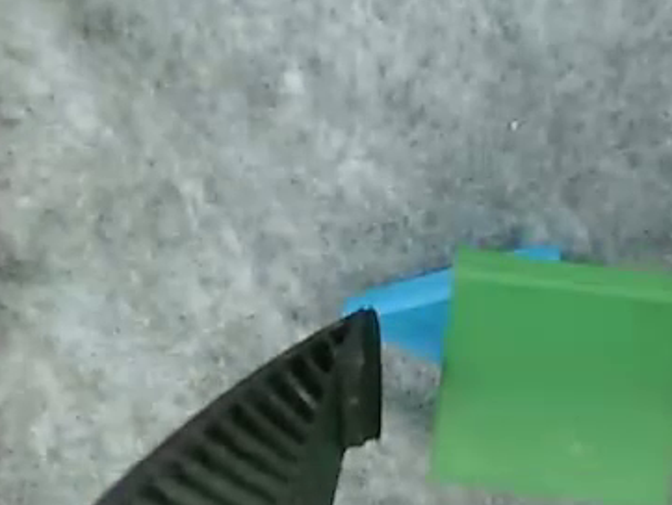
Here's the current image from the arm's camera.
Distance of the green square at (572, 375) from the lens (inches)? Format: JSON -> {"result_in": 4.5}
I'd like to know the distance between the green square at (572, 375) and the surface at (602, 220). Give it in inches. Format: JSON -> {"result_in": 1.0}
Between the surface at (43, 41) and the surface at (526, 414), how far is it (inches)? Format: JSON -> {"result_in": 3.4}
